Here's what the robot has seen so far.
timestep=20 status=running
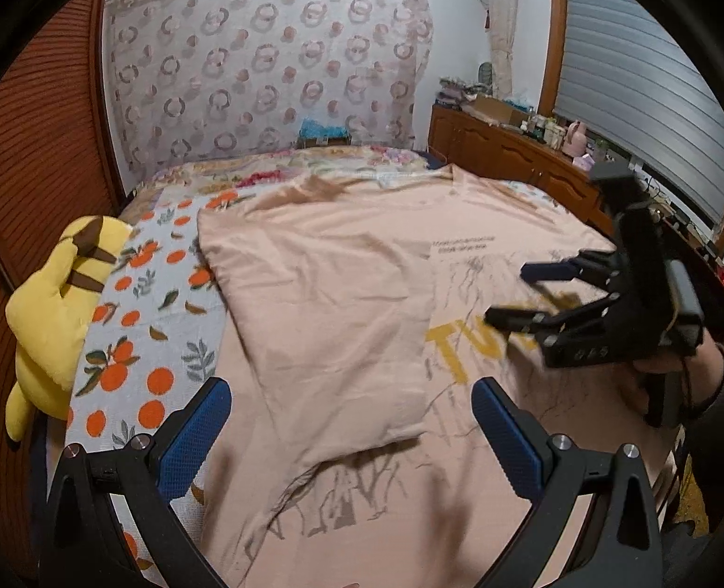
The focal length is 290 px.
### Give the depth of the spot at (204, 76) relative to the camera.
1248 millimeters

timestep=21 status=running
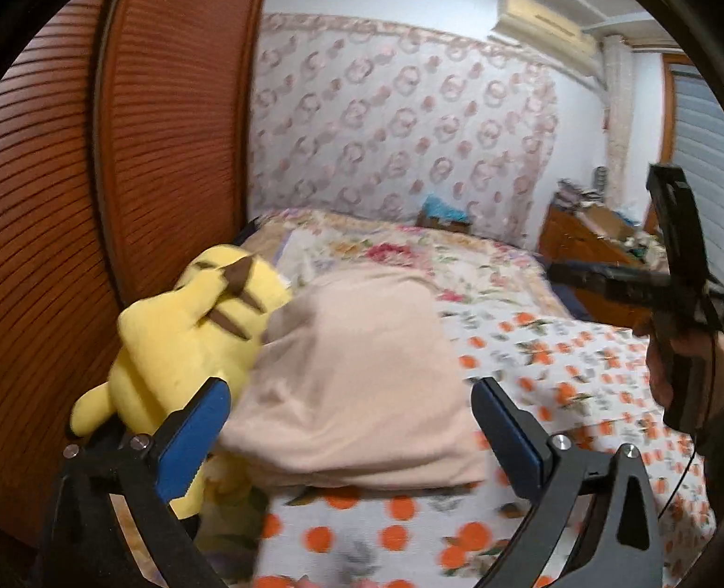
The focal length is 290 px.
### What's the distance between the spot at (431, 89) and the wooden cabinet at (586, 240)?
1425 millimeters

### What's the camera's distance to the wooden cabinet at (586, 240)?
1479 millimeters

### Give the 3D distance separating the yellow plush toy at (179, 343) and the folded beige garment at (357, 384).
257 millimeters

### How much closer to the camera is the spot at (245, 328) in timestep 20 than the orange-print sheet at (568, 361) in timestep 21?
122 millimeters

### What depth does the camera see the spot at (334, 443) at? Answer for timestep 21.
161 millimeters

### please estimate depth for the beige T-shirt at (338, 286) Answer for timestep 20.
217 millimeters

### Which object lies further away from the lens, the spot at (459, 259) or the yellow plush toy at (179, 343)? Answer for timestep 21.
the spot at (459, 259)

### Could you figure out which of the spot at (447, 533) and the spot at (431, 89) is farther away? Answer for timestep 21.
the spot at (431, 89)

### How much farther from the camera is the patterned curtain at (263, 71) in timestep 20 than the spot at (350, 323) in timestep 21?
1145 millimeters

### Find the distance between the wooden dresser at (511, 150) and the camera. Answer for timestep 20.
1370 millimeters

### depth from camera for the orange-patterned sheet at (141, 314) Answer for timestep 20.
180 millimeters

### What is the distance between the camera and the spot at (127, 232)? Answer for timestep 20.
405 millimeters

